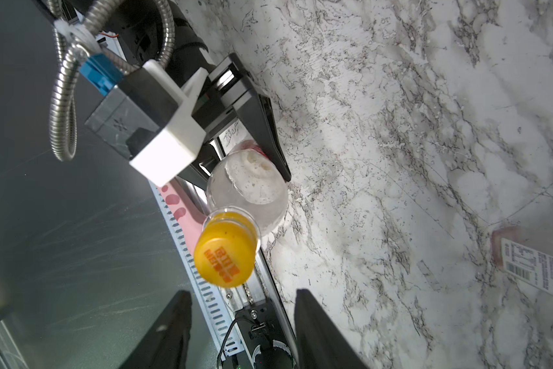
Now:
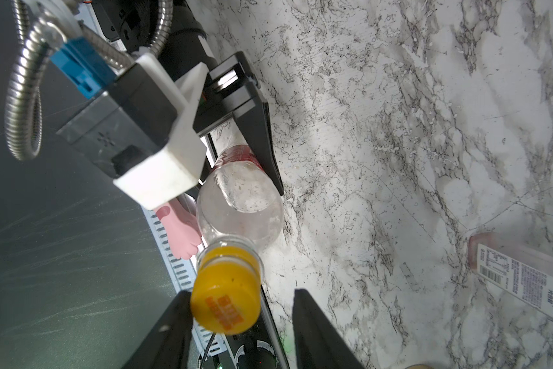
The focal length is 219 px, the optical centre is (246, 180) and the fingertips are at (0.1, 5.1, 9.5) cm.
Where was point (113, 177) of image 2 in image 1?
[128, 158]
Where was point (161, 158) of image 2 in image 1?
[163, 136]
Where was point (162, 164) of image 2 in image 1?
[165, 142]
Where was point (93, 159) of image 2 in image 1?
[112, 143]
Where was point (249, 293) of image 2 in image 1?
[242, 245]
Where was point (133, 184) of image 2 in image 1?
[144, 163]
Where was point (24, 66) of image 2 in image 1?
[62, 80]
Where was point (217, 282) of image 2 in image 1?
[213, 235]
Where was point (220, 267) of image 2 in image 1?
[218, 225]
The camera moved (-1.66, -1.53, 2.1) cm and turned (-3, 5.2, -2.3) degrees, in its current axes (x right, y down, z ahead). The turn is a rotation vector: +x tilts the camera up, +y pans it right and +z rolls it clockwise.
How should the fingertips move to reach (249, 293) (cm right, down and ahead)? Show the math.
Match in image 1: (242, 245)
Lens distortion: small
With the camera's turn undone = (242, 245) rotated by (3, -5.2, 2.3) degrees = (220, 232)
Shift in y = 232 - 293 = -61 px
Pixels from centre = 232 - 180 = 52 px
Depth = (focal length * move down - pixels from centre * move ahead) / shift = (219 * (-1.53) - 52 * 2.1) / (-61) = (-335.07 - 109.2) / (-61) = -444.27 / (-61) = 7.3 cm
Right of the camera ≈ 0.1 cm
Down from the camera ≈ 3.5 cm
Offset = (right, down, depth) - fingertips = (0.1, 3.5, 7.3) - (0.1, 5.1, 9.5) = (0.0, -1.6, -2.2) cm
Is that point where the fingertips would close? no
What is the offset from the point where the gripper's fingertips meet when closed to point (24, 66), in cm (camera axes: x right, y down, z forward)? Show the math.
Match in image 1: (62, 80)
Lens distortion: small, but non-square pixels can throw off triangulation
Estimated depth ≈ 7.7 cm
Right of the camera ≈ -7.8 cm
Down from the camera ≈ -3.8 cm
Offset = (right, down, depth) - fingertips = (-7.8, -3.8, 7.7) - (0.1, 5.1, 9.5) = (-7.9, -8.9, -1.8) cm
Is that point where the fingertips would close? no
